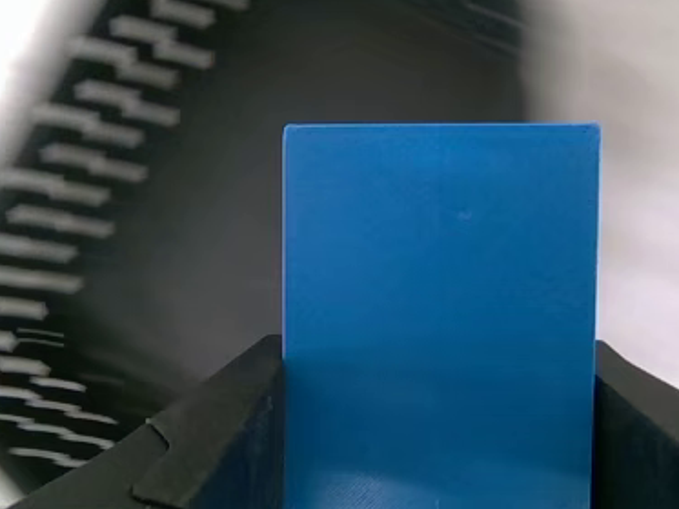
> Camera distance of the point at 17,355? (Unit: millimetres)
Approximately 270 mm.
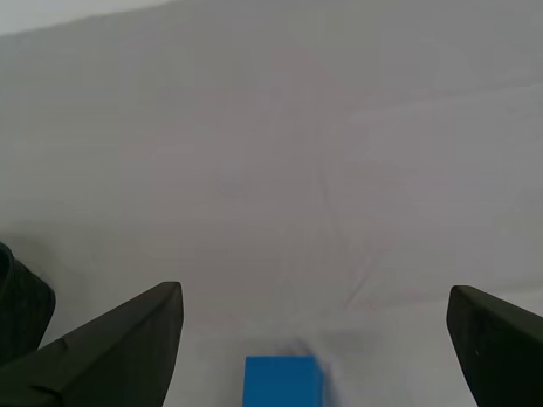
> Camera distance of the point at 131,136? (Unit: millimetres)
Approximately 416 mm.
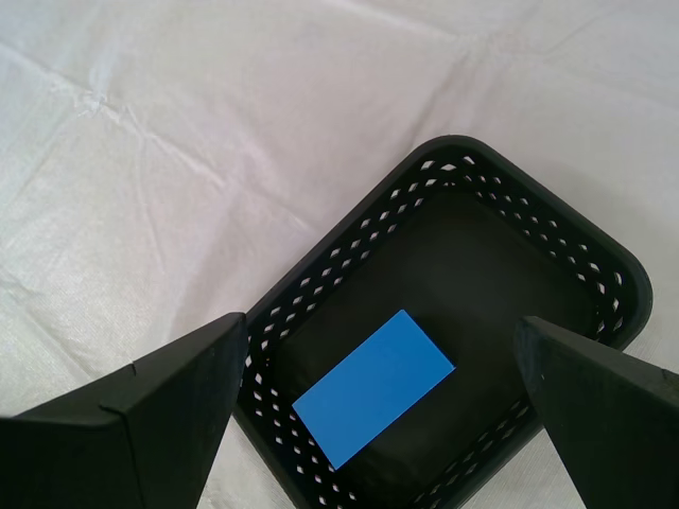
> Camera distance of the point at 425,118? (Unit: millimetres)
Approximately 293 mm.
